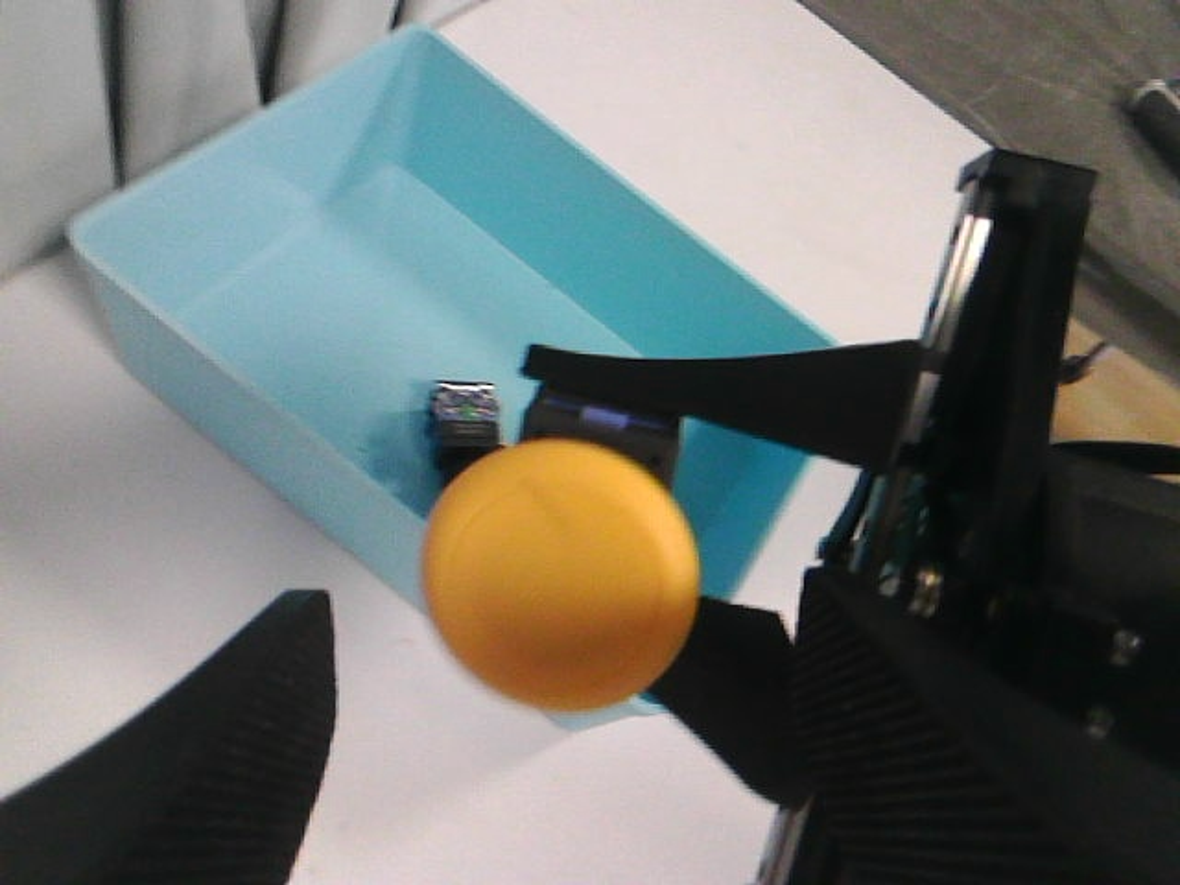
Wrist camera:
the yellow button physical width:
4 cm
